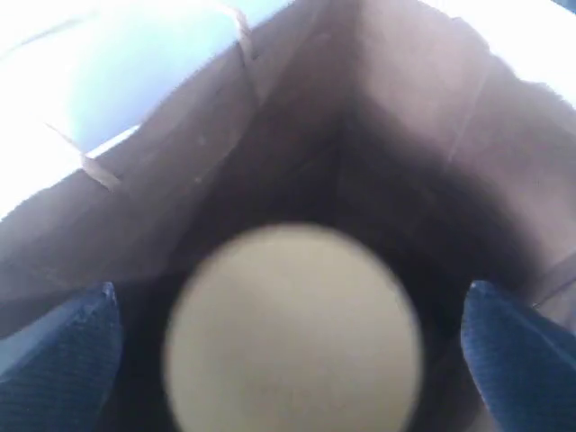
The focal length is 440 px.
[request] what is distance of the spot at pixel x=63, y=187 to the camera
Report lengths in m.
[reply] 0.148 m
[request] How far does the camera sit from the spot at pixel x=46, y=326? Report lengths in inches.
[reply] 3.6 in
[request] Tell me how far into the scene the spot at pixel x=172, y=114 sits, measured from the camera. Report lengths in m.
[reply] 0.167 m
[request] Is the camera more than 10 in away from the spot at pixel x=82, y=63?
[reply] yep
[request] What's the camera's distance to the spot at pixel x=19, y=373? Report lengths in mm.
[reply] 78 mm
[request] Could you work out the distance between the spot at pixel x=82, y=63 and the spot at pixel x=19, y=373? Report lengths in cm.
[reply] 49.6 cm
